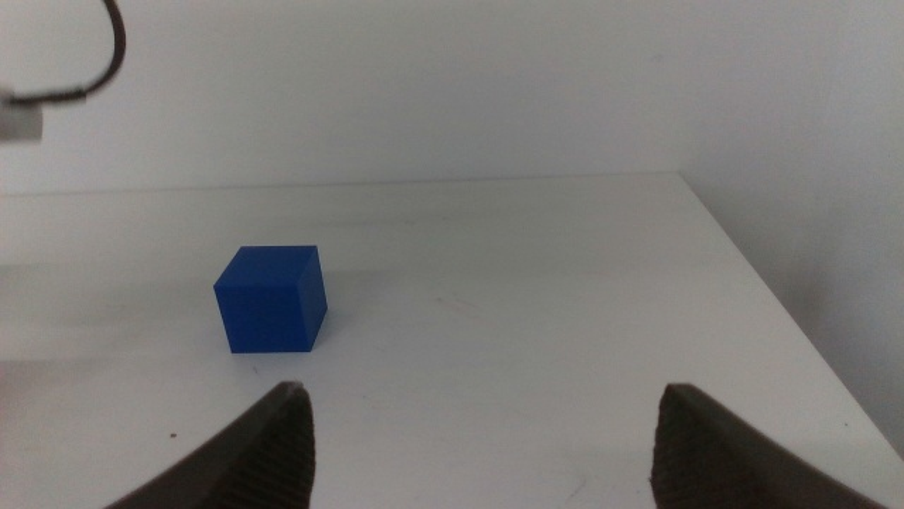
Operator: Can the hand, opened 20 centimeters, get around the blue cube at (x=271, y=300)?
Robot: yes
